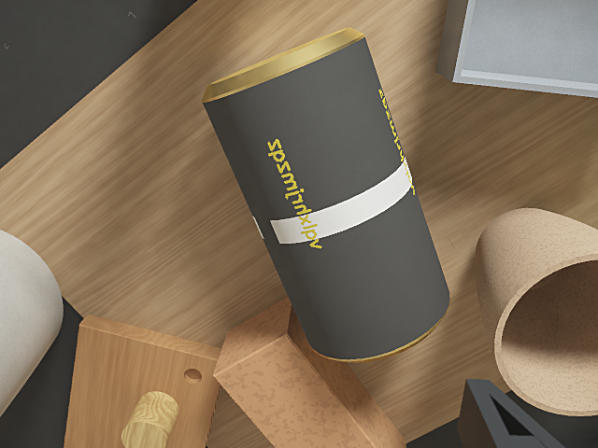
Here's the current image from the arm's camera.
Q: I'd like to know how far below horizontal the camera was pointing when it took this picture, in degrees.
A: 69
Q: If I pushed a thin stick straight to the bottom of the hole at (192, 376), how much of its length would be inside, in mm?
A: 4
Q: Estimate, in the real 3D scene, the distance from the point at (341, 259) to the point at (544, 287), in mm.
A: 125
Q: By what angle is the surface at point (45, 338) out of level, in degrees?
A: 85
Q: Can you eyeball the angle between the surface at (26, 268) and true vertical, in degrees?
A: 5
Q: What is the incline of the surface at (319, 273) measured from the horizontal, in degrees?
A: 19
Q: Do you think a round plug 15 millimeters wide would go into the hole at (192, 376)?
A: No.
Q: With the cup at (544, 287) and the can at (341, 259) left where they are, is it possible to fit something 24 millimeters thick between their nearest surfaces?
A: No.
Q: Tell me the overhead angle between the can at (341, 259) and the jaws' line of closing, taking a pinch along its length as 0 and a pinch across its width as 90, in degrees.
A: 67
